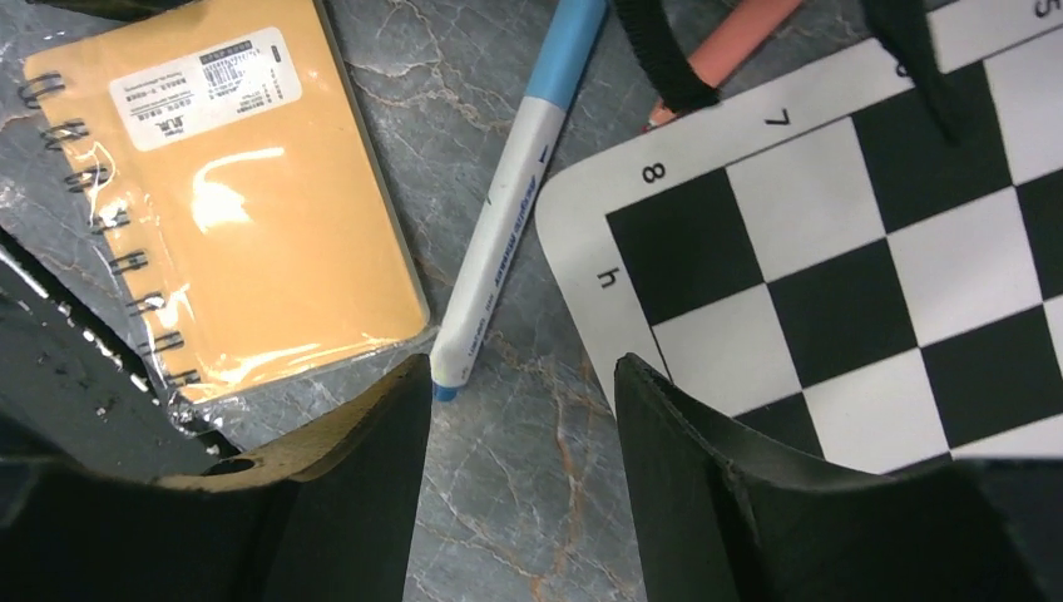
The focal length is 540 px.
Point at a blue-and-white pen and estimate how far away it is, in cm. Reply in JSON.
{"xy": [509, 238], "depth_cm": 15.5}
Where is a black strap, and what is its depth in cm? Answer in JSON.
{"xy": [658, 58], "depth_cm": 15.1}
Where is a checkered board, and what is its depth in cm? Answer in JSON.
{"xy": [853, 251], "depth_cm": 16.0}
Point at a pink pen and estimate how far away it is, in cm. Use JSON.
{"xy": [733, 36], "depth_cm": 14.4}
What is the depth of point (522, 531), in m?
0.18
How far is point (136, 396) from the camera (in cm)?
17.8
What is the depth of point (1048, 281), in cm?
16.0
